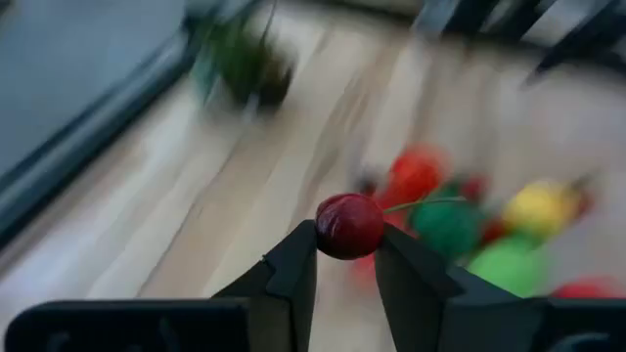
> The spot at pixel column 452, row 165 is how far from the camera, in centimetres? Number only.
36.8
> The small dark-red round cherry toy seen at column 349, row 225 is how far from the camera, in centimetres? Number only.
9.2
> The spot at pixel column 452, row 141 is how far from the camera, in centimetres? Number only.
39.3
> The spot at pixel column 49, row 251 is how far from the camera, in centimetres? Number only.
28.5
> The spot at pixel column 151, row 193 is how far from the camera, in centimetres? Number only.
32.7
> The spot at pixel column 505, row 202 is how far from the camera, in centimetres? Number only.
34.0
